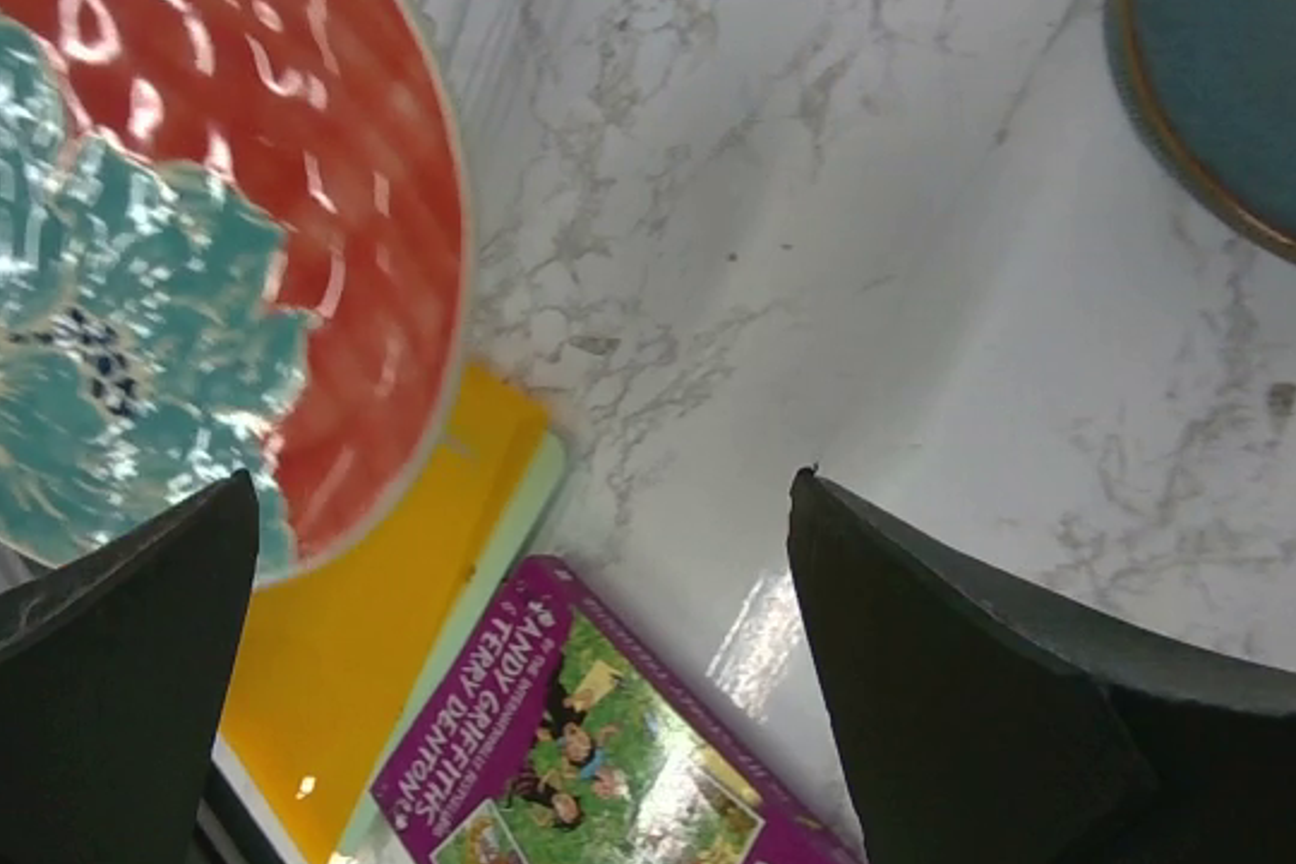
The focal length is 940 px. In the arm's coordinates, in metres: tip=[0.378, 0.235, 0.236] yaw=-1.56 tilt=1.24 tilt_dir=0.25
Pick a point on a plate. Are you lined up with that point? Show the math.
Plate: pixel (188, 277)
Where the gripper would land, going straight down: (889, 584)
Offset right in the image ~ -0.132 m
Offset up in the image ~ 0.078 m
Image right, in the arm's axes = (cos(yaw), sin(yaw)) = (cos(-1.56), sin(-1.56)) = (0.011, -1.000)
Image up, in the arm's axes = (-sin(yaw), cos(yaw)) = (1.000, 0.011)
Move = offset right * image right + offset up * image up = -0.132 * (0.011, -1.000) + 0.078 * (1.000, 0.011) = (0.077, 0.133) m
New position = tip + move = (0.378, 0.235) + (0.077, 0.133) = (0.455, 0.368) m
Distance to move = sqrt(0.077**2 + 0.133**2) = 0.154 m
Lined up (within 0.02 m)? 0.154 >= 0.02, so no
